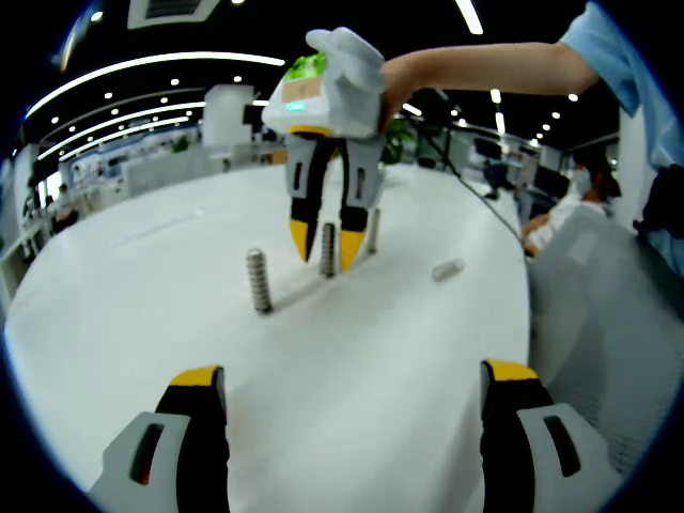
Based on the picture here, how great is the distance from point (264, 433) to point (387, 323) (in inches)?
5.12

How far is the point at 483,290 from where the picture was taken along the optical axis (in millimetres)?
237

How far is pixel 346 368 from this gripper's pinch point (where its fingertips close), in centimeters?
3.3

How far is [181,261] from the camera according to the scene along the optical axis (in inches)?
9.46

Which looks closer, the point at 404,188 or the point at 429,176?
the point at 404,188

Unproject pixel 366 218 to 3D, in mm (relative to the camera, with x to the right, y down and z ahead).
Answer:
(15, -37, 193)

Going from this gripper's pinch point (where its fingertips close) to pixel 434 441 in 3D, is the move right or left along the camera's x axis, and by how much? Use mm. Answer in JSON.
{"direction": "right", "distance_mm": 47}

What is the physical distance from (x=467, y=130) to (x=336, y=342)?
19.732 ft

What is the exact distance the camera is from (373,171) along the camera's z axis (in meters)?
0.170

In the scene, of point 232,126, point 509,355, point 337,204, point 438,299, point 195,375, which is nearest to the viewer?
point 195,375

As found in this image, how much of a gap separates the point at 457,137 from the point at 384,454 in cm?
598.3

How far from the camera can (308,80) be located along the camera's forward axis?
0.312 ft

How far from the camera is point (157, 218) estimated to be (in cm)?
37.8

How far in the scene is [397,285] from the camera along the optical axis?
235mm

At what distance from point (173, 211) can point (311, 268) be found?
0.438 m

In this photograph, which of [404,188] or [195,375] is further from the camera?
[404,188]

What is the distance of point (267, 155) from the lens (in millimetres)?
3337

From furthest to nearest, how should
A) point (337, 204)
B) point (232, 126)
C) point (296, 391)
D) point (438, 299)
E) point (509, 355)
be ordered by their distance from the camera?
point (232, 126), point (337, 204), point (438, 299), point (509, 355), point (296, 391)

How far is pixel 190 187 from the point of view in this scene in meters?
0.661

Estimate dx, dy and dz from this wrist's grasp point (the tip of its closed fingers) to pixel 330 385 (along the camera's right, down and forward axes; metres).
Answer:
(-0.015, 0.021, 0.016)

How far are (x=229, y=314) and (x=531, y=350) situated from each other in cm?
30.5

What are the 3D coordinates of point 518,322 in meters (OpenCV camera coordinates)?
(0.182, 0.064, 0.186)

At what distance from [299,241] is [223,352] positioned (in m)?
0.124

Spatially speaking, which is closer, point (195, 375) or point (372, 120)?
point (195, 375)

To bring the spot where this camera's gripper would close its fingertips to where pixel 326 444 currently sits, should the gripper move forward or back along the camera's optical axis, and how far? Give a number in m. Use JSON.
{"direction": "back", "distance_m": 0.020}

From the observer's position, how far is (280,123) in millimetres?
114

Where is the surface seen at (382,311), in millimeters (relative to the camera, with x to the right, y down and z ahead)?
(30, 45, 199)
